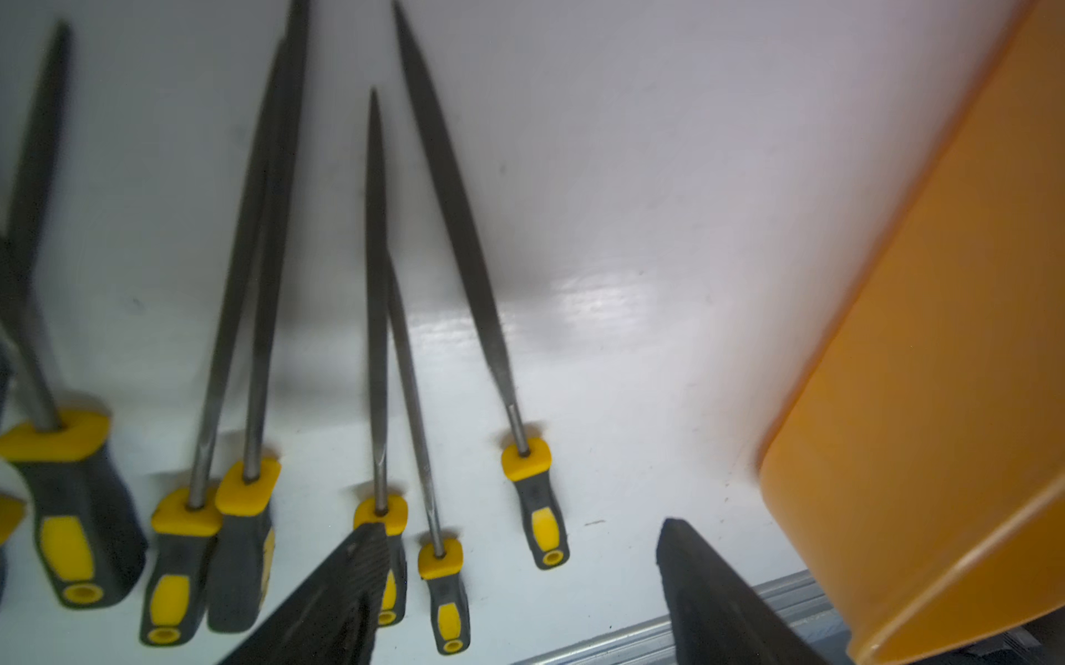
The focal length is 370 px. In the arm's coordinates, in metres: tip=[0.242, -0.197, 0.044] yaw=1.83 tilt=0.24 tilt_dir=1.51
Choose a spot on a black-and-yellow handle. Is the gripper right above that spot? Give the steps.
Black-and-yellow handle: at (90, 541)
Where the gripper would land: (502, 428)
Gap right in the image ~ -0.111 m
Gap up in the image ~ -0.001 m
Image right, in the arm's axes = (cos(yaw), sin(yaw)) = (cos(1.83), sin(1.83)) = (-0.256, 0.967)
Image up, in the arm's axes = (-sin(yaw), cos(yaw)) = (-0.967, -0.256)
Move = gap right * image right + gap up * image up = -0.111 * (-0.256, 0.967) + (-0.001) * (-0.967, -0.256) = (0.029, -0.107) m
New position = tip + move = (0.242, -0.197) + (0.029, -0.107) = (0.271, -0.304) m
Length of the move = sqrt(0.029**2 + (-0.107)**2) = 0.111 m
Lined up (within 0.02 m)? 0.111 >= 0.02, so no
